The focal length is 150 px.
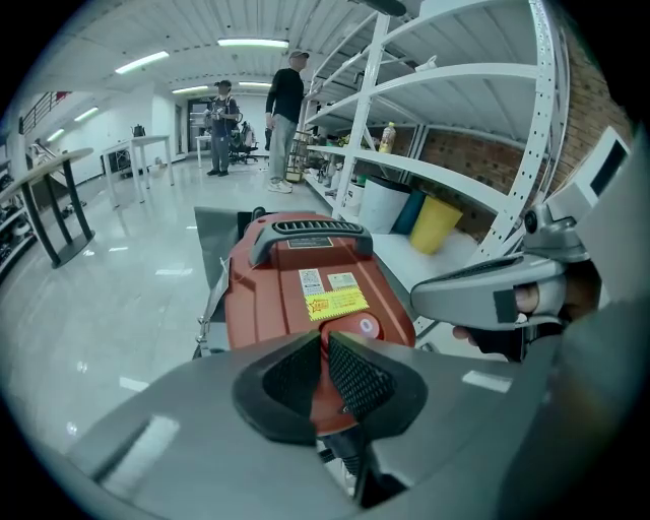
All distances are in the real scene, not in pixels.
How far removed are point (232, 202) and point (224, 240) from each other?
1.37 metres

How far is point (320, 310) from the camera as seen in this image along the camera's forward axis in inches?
4.92

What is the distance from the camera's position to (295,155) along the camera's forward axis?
7.601ft

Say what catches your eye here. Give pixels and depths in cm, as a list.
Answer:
- yellow bin (439,221): 63.6 cm
- switch (365,326): 11.8 cm

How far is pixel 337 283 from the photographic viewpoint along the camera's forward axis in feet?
0.49

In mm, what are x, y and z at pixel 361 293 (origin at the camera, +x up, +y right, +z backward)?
(-38, 39, -147)

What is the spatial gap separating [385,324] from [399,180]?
1.55 m

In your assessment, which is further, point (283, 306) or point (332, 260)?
point (332, 260)

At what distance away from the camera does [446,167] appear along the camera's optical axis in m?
0.85

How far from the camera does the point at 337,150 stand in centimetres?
110.4

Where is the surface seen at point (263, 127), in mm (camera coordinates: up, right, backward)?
(4809, -2190, -4553)

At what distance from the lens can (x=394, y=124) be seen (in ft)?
3.66

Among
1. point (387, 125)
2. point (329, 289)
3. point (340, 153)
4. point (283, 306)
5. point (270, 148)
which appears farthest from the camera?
point (270, 148)

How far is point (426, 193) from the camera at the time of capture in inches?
32.10

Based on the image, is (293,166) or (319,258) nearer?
(319,258)

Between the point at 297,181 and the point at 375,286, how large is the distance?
256.8cm

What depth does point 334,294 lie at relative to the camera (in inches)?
5.51

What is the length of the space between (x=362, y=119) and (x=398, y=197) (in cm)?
58.9
